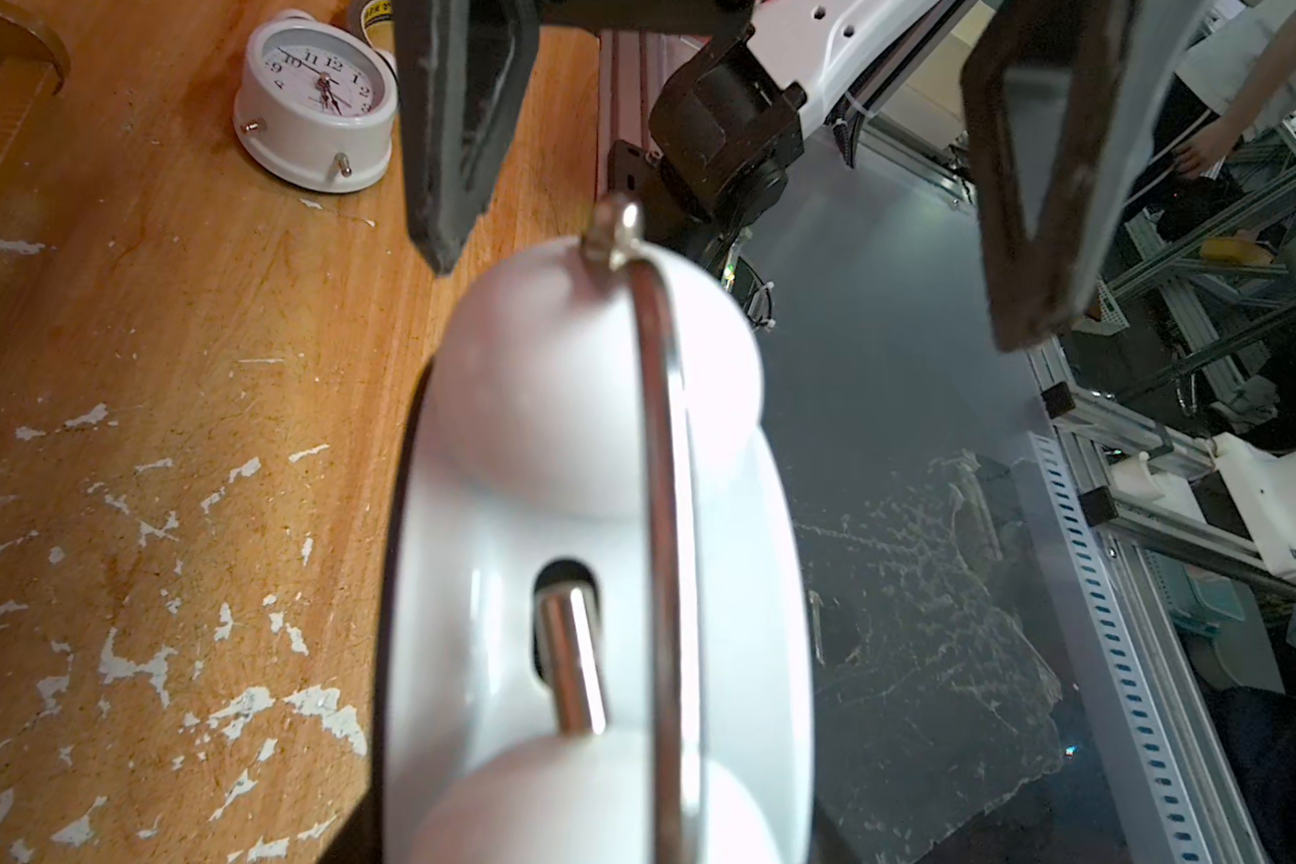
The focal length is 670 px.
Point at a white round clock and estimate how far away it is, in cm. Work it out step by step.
Location: (315, 107)
Endpoints: (301, 185), (332, 27)
Size in pixels = sqrt((332 - 301)^2 + (185 - 27)^2) = 161 px
Physical size: about 9.4 cm
Distance from the camera = focal length * physical size / size in pixels = 670 * 9.4 / 161 = 39.1 cm
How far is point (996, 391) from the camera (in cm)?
63.7
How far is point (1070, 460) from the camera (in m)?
0.64
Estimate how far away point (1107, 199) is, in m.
0.09
